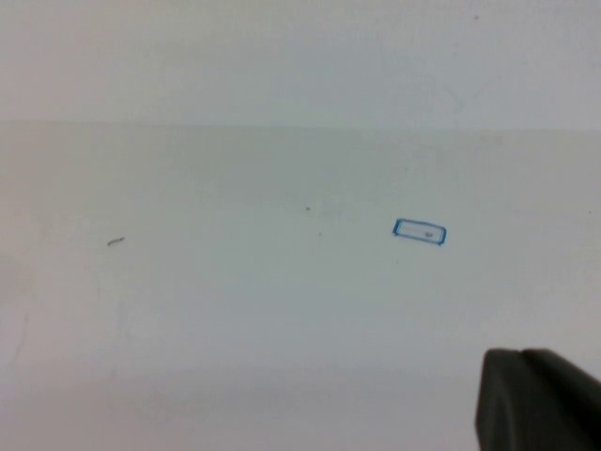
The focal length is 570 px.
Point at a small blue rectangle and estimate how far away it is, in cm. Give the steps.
Pixel: (419, 232)
Edge pixels: (394, 225), (446, 237)
Apparent size = sqrt((446 - 394)**2 + (237 - 225)**2) = 53 px
Actual size ~ 3.5 cm
Distance = focal length * actual size / apparent size = 570 * 3.5 / 53 = 37.6 cm
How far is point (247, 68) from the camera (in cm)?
49.2
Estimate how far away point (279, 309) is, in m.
0.329
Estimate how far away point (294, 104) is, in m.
0.502
